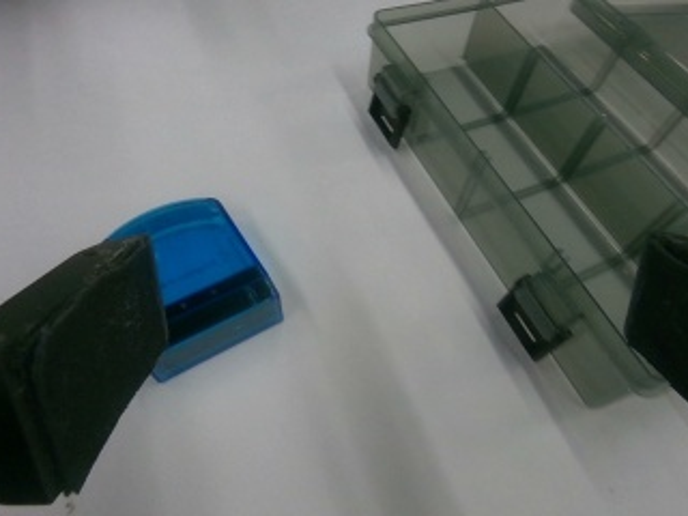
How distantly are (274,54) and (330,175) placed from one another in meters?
0.096

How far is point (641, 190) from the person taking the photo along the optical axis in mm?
190

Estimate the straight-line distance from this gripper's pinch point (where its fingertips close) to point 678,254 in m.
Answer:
0.058

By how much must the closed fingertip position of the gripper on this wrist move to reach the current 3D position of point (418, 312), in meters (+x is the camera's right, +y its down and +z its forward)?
(0.017, 0.016, 0.075)

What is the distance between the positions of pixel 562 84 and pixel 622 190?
56 mm

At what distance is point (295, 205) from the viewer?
8.30 inches

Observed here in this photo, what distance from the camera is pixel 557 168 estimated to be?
0.229m

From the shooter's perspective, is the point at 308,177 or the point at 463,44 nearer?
the point at 308,177

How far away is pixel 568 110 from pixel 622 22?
0.079 m

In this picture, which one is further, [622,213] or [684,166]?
[684,166]

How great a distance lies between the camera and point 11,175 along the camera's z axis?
0.697 ft

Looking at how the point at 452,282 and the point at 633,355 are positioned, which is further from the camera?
the point at 452,282

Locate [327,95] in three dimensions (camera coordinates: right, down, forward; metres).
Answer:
(-0.009, -0.087, 0.252)

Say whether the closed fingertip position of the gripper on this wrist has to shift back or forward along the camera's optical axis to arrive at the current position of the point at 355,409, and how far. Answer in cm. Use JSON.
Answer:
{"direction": "forward", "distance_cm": 5.3}

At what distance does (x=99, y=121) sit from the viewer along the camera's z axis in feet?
0.763

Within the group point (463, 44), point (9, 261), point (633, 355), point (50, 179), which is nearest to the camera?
point (633, 355)

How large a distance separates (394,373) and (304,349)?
0.035m

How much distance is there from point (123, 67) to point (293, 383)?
0.199m

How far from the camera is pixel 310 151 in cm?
22.9

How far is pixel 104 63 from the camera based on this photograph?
0.841ft

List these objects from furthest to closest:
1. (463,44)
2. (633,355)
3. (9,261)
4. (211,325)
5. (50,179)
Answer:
(463,44), (50,179), (9,261), (211,325), (633,355)

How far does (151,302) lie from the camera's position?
84mm

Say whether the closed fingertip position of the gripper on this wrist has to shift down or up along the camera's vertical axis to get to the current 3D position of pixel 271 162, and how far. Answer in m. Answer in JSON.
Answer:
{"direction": "up", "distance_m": 0.052}

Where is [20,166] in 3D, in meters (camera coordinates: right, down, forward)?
(-0.147, -0.041, 0.216)

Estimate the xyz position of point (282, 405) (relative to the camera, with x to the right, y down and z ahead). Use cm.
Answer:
(-2.1, 5.2, 16.5)

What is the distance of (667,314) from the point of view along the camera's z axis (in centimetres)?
7.1
